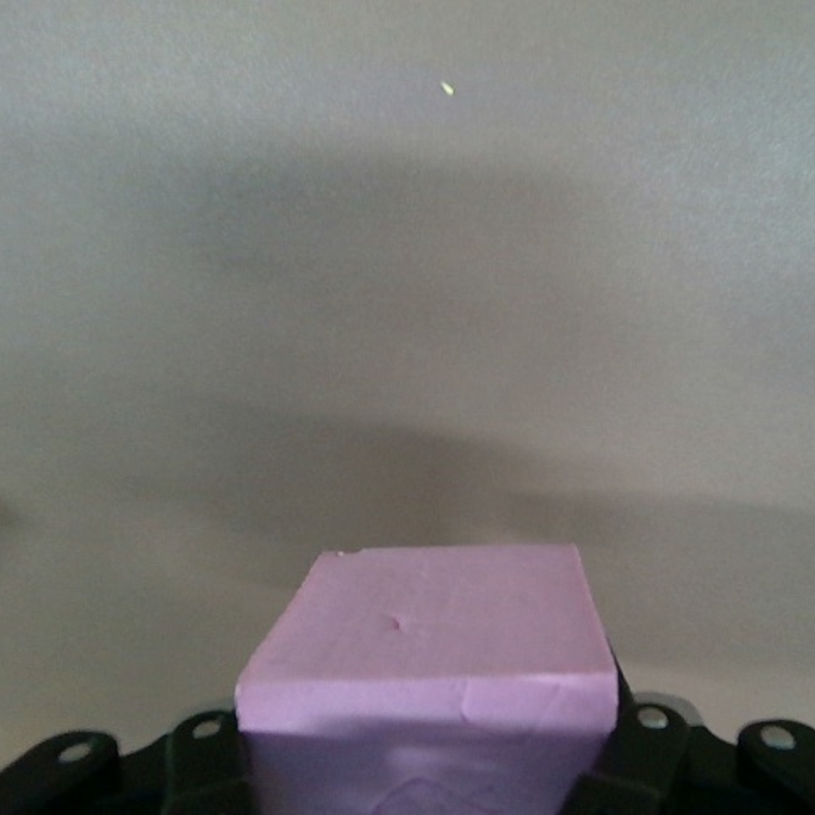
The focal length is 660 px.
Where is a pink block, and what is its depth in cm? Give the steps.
Position in the image: (425, 680)
Endpoints: (240, 680), (615, 680)
Span in the image = 615 - 240 = 375 px
Real span: about 6.2 cm
Distance = focal length * real span / span in the image = 660 * 6.2 / 375 = 10.9 cm
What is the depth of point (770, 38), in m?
0.181
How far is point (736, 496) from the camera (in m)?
0.223
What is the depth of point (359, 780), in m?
0.109
